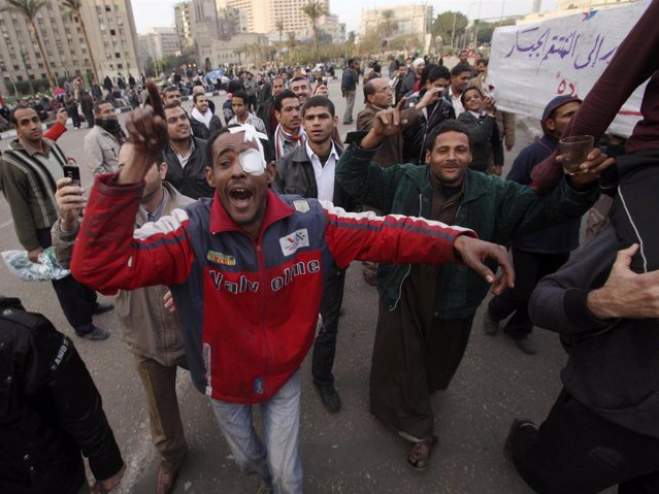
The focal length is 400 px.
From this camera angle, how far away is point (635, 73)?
1.33 m

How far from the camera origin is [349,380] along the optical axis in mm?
3254

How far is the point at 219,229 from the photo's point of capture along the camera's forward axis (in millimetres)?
1666

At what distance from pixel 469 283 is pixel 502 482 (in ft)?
3.94

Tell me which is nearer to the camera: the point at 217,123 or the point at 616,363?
the point at 616,363

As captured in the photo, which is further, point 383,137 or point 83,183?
point 83,183

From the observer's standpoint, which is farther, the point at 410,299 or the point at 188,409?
the point at 188,409

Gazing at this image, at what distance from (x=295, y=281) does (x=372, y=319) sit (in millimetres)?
2362

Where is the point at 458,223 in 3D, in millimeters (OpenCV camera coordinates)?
(732, -135, 2282)

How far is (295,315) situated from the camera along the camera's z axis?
6.25 feet

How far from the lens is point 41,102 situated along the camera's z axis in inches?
1001

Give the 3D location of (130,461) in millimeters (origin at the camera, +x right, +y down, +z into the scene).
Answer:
(-1309, 1410, 2595)

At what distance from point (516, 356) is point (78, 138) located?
17.7m

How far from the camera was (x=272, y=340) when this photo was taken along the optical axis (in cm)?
186

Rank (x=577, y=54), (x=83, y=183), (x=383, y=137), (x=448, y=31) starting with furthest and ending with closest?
(x=448, y=31)
(x=83, y=183)
(x=577, y=54)
(x=383, y=137)

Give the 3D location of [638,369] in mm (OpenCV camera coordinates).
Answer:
(1112, 441, 1459)

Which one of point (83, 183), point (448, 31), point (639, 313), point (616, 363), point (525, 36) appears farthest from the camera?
point (448, 31)

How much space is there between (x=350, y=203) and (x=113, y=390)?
246 centimetres

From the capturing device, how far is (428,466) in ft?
8.21

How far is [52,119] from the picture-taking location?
23468 mm

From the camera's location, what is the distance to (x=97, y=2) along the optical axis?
7560 cm

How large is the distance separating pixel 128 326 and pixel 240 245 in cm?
91

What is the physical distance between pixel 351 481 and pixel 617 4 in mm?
4681
